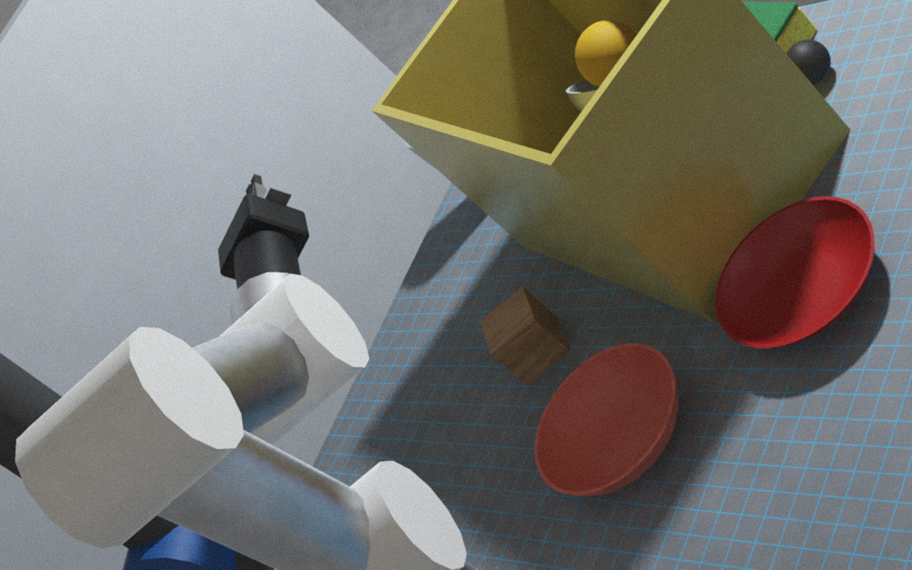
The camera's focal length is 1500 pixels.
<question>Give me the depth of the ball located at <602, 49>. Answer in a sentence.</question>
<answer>The ball located at <602, 49> sits about 124cm away.</answer>
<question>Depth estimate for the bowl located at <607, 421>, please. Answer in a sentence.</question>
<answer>The depth is 124cm.</answer>
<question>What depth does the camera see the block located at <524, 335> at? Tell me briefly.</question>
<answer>131cm, roughly.</answer>
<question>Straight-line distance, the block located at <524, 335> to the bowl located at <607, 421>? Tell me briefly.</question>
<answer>Best guess: 12cm.</answer>
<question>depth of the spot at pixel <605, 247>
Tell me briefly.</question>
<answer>About 124cm.</answer>
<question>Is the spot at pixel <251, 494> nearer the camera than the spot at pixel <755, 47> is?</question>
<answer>Yes</answer>
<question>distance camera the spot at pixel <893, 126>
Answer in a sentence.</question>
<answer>I'd say 122cm.</answer>
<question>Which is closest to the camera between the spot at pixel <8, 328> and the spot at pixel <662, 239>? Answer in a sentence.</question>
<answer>I'd say the spot at pixel <662, 239>.</answer>
